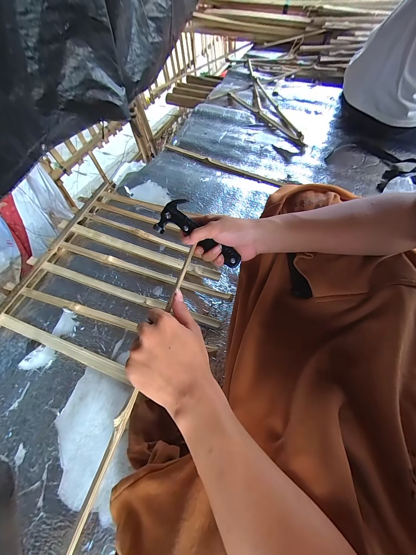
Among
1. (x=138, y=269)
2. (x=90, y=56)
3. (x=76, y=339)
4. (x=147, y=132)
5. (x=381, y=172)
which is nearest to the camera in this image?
(x=76, y=339)

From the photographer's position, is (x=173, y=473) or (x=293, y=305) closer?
(x=173, y=473)

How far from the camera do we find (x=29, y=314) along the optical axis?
0.516m

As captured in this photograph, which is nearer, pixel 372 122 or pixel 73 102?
pixel 372 122

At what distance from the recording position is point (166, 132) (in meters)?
1.776

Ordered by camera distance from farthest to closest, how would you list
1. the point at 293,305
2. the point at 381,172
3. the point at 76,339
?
the point at 381,172, the point at 76,339, the point at 293,305

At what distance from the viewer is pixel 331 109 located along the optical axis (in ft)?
3.109

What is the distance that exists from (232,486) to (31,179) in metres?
1.224

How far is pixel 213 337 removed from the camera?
50.8 cm

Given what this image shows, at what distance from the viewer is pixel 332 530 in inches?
7.41

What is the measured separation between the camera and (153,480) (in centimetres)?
24.0

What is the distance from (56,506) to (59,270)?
1.483 ft

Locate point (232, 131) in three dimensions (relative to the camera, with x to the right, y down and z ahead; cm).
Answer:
(9.9, -58.2, 89.8)

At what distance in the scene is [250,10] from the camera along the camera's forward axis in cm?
125.9

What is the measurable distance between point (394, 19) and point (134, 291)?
1101 millimetres

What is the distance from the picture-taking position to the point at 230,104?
98.2 centimetres

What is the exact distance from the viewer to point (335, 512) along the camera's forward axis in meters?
0.202

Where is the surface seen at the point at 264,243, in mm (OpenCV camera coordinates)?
(89, -54, 357)

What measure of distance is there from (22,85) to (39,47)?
5.30 inches

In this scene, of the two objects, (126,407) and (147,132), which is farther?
(147,132)

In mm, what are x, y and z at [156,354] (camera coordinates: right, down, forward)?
(-56, 83, 245)

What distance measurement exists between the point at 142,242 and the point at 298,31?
1.567 m

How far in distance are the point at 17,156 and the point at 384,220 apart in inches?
43.22
